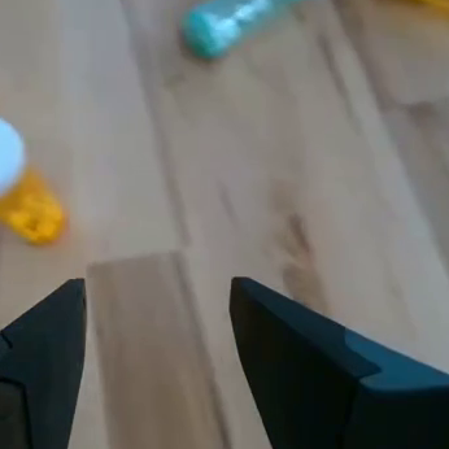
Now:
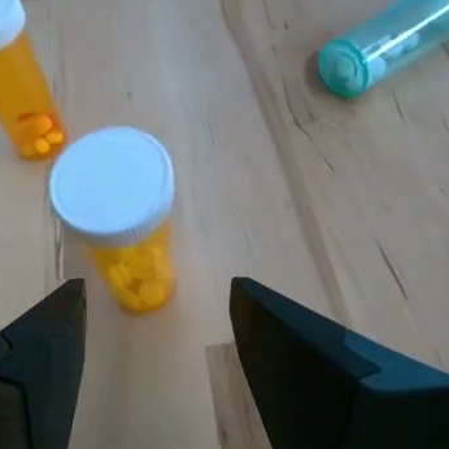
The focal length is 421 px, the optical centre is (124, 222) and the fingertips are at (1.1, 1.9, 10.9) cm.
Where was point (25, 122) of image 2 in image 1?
out of view
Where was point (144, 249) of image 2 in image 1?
[21, 198]
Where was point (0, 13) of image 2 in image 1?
out of view
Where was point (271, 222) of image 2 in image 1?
[141, 170]
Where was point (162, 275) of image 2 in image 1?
[48, 215]
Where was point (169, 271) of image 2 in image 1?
[57, 212]
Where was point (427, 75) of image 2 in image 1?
[275, 35]
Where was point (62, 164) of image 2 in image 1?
out of view
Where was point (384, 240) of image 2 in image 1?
[223, 179]
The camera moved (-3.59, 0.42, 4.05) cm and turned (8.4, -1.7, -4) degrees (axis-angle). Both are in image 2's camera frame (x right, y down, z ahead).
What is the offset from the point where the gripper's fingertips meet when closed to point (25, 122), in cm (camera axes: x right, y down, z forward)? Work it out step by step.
Same point in image 1: out of view, so can't triangulate
Depth ≈ 15.5 cm
Right of the camera = (x - centre x) × depth / focal length = (25 - 124) × 15.5 / 421 = -3.6 cm
Down from the camera = (y - centre y) × depth / focal length = (122 - 222) × 15.5 / 421 = -3.7 cm
Offset = (right, down, depth) - fingertips = (-3.6, -3.7, 15.5) - (1.1, 1.9, 10.9) = (-4.7, -5.6, 4.6) cm
If I closed now, would that point be between the fingertips? no
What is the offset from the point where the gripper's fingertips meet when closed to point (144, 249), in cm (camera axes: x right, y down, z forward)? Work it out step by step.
Same point in image 1: (21, 198)
Lens distortion: small
Corrected for the turn = (21, 198) rotated by (-8.4, 1.7, 4) degrees = (34, 253)
Parallax in x = 34 - 144 = -110 px
Pixels from centre = 34 - 124 = -90 px
Depth = (focal length × move right - pixels from centre × move ahead) / parallax = (421 × (-3.59) - (-90) × 4.05) / (-110) = (-1511.39 - (-364.5)) / (-110) = -1146.89 / (-110) = 10.4 cm
Right of the camera = (x - centre x) × depth / focal length = (144 - 124) × 10.4 / 421 = 0.5 cm
Down from the camera = (y - centre y) × depth / focal length = (249 - 222) × 10.4 / 421 = 0.7 cm
Offset = (right, down, depth) - fingertips = (0.5, 0.7, 10.4) - (1.1, 1.9, 10.9) = (-0.6, -1.2, -0.5) cm
If I closed now, would that point be between the fingertips? maybe
